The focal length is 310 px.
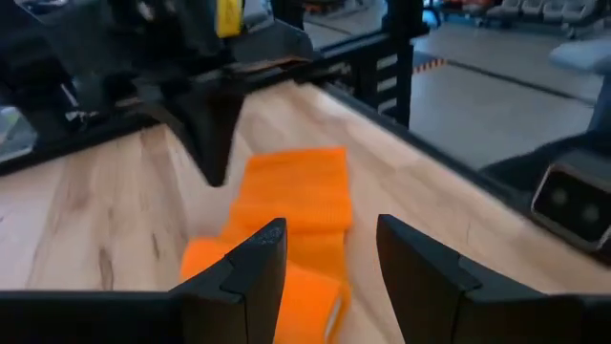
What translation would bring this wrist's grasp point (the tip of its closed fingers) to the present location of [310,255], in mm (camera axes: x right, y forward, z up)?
(-8, 116, -39)

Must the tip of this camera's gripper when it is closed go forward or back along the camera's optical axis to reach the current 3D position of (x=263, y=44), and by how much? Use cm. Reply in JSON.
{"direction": "forward", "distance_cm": 6.8}

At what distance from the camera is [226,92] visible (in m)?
0.22

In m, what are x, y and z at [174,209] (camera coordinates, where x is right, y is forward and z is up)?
(-0.129, 0.298, -0.033)

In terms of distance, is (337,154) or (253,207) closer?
(253,207)

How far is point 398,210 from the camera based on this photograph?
25.2cm

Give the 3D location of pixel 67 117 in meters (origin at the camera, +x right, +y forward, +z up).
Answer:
(-0.329, 0.418, 0.079)

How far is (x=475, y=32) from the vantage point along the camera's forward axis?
9.972ft

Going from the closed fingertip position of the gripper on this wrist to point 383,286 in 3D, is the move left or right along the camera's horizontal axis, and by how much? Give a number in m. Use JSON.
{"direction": "right", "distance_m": 0.039}

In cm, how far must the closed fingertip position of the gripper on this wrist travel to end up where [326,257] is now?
11.9

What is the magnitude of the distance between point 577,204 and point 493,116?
190.4cm

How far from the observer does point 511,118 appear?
176.2cm

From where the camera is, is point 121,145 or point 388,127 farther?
point 121,145

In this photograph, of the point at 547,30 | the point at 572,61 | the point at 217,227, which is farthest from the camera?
the point at 547,30

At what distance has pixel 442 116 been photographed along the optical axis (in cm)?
190.6

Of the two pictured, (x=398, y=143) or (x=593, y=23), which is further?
(x=593, y=23)

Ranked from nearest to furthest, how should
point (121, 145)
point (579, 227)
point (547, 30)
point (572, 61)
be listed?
point (579, 227) < point (121, 145) < point (572, 61) < point (547, 30)

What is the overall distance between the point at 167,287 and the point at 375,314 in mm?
151

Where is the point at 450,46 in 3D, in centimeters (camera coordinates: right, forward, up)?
(131.2, 283.3, 118.7)

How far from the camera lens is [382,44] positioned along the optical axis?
55.6 centimetres

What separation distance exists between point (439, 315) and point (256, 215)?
21.2 centimetres

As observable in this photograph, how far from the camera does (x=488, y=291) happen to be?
2.22 inches

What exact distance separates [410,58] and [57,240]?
1.969ft

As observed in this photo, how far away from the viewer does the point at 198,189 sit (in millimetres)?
318

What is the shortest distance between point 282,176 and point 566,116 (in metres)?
2.04

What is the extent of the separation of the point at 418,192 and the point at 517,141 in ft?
5.45

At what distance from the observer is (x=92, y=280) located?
0.24 m
